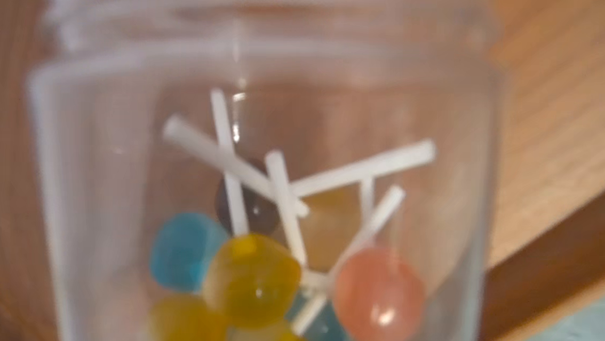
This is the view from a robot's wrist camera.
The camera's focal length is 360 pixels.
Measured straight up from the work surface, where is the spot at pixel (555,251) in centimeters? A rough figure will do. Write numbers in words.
zero centimetres

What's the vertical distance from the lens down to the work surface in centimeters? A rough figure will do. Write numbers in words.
ten centimetres

